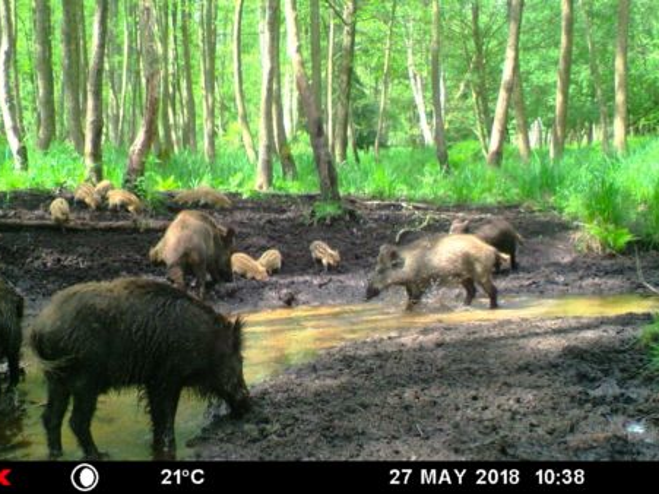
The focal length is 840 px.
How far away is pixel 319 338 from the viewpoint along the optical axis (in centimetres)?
843

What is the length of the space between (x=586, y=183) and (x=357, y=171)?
700 centimetres

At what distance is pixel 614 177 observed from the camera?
13919 millimetres

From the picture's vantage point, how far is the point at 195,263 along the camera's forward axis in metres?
10.2

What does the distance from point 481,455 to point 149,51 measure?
10.7m

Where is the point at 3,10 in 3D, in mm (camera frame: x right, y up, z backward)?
(-7321, 5302, -18843)

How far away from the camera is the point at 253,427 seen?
5.23 meters

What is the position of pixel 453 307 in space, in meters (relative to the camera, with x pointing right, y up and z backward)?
(1.55, -0.76, -10.47)

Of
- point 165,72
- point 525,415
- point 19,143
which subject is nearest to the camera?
point 525,415

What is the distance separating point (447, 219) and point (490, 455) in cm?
1022

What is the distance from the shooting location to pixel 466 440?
184 inches

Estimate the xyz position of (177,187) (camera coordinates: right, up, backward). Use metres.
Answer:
(-3.04, 1.18, -16.77)

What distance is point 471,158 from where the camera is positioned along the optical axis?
102 ft

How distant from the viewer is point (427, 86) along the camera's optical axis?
174ft

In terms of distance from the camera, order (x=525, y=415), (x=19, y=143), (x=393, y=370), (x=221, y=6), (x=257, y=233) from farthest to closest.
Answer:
1. (x=221, y=6)
2. (x=19, y=143)
3. (x=257, y=233)
4. (x=393, y=370)
5. (x=525, y=415)

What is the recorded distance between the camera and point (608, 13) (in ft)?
118

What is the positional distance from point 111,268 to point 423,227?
526cm

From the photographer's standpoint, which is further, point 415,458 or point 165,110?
point 165,110

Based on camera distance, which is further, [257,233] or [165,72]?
[165,72]

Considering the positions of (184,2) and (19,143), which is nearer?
(19,143)

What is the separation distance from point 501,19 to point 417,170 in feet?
52.1

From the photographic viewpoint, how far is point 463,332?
7642mm

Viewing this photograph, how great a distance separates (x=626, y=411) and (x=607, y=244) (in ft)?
25.8
